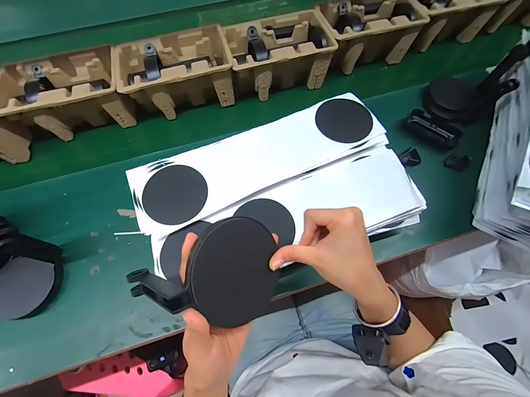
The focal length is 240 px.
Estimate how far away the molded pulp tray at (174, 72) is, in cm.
53.4
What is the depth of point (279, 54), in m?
0.51
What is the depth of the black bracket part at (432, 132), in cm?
51.8
